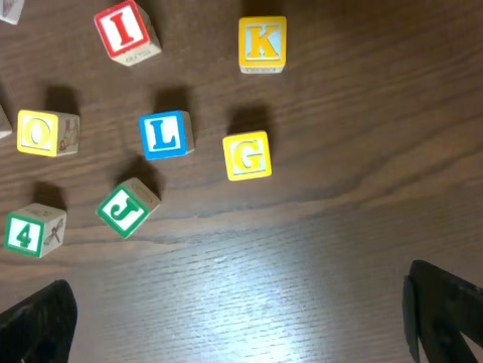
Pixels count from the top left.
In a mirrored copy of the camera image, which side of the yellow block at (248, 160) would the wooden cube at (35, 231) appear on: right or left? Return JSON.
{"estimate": "right"}

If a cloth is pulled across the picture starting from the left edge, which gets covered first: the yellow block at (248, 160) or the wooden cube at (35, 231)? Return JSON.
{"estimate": "the wooden cube"}

